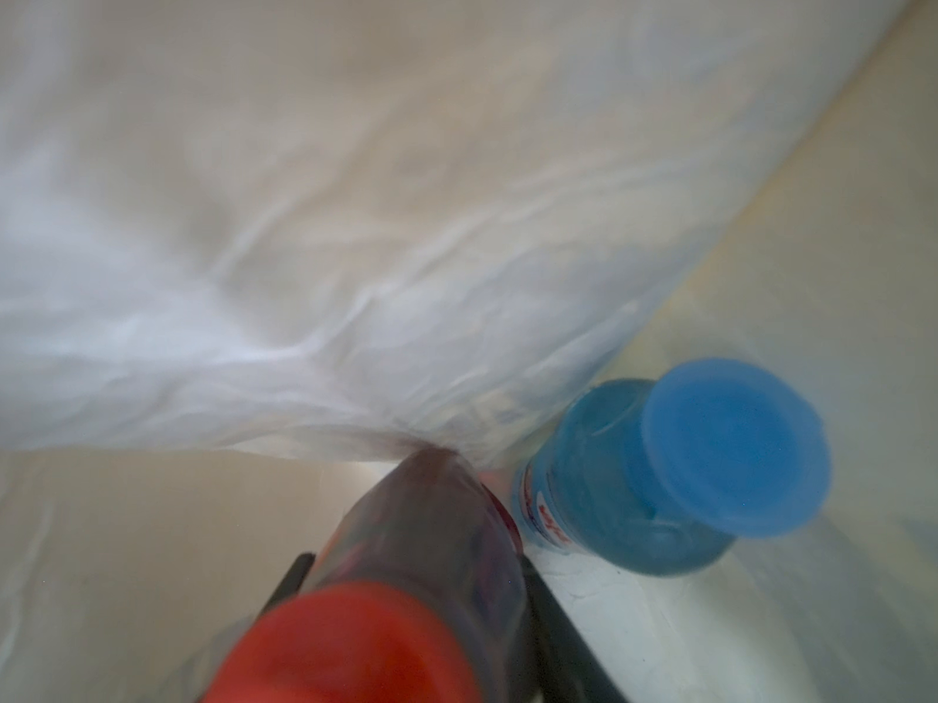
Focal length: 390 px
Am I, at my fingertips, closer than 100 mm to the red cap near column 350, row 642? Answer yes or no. yes
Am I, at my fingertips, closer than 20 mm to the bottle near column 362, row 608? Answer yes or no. no
